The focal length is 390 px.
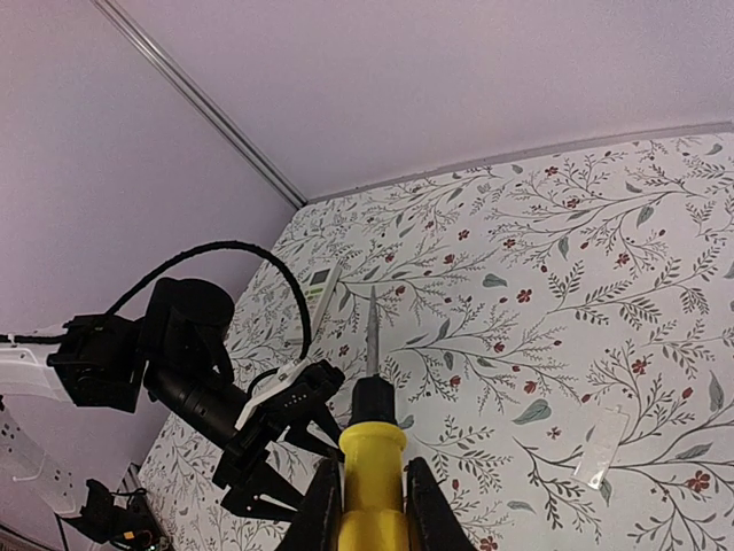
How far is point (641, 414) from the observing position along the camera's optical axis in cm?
23.1

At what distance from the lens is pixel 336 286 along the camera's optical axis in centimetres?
59.8

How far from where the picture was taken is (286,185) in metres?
0.920

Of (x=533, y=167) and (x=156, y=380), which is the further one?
(x=533, y=167)

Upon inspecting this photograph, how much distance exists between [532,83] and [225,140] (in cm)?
67.6

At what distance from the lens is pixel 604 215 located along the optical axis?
0.364 m

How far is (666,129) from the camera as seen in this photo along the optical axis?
36.5 cm

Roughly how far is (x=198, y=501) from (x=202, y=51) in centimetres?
80.3

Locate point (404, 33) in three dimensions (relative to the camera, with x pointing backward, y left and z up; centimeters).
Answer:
(-47.0, -4.9, 32.9)

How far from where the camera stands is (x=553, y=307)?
0.344 meters

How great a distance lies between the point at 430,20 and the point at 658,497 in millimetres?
556

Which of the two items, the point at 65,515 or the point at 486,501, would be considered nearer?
the point at 486,501

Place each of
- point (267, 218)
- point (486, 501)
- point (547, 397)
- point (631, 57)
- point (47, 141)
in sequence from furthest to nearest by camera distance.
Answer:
point (267, 218)
point (47, 141)
point (631, 57)
point (547, 397)
point (486, 501)

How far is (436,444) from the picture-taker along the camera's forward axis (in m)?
0.330

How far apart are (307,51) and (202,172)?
0.383 meters

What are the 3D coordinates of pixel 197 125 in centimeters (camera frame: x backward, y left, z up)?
(-78.4, 38.6, 33.3)

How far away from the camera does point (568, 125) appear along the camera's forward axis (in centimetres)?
46.1

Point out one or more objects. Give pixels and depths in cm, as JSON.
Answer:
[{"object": "yellow-handled screwdriver", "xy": [373, 454], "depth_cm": 8.9}]
